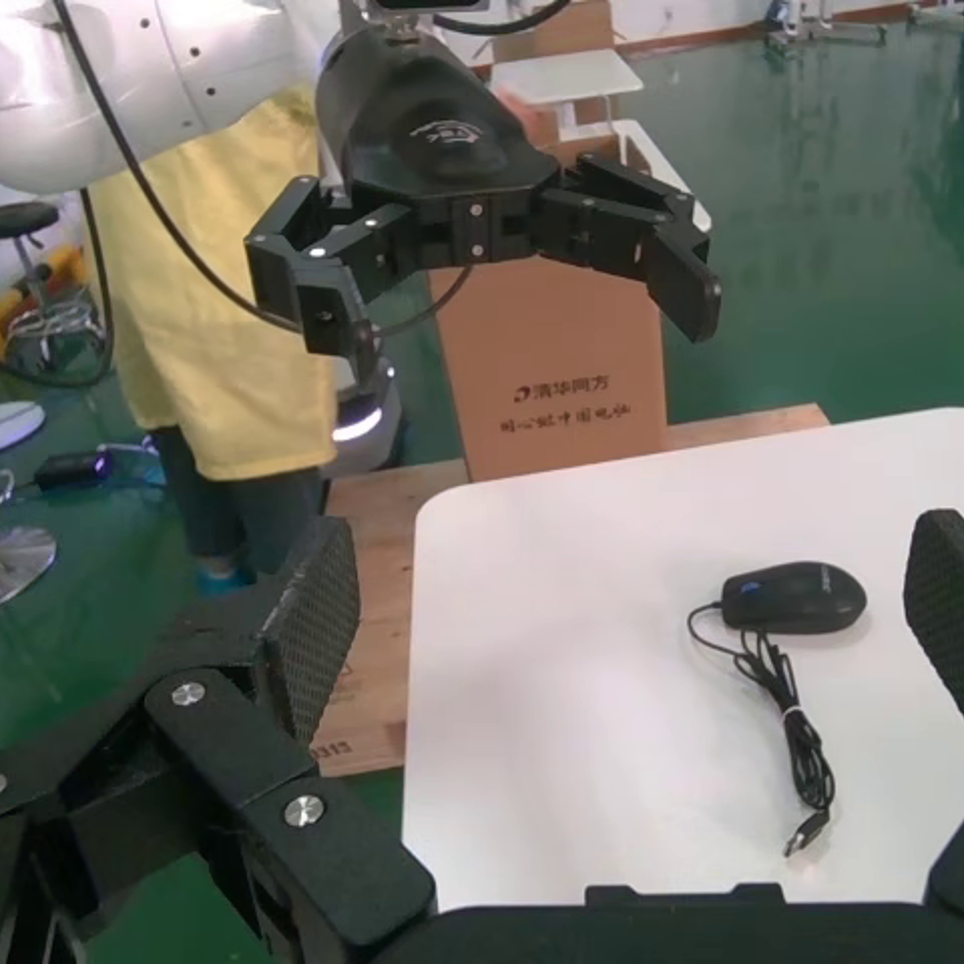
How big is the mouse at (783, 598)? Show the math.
Real span ~ 9.0 cm
Endpoints: (721, 598), (866, 598)
Apparent span = 866 - 721 = 145 px
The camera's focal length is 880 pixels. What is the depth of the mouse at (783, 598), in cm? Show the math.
Distance = focal length * real span / apparent span = 880 * 9.0 / 145 = 54.6 cm
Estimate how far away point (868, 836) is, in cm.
43.7
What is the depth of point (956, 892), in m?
0.07
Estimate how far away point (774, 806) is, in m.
0.46
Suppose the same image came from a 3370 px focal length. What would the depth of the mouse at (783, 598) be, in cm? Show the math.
Distance = focal length * real span / apparent span = 3370 * 9.0 / 145 = 209.2 cm
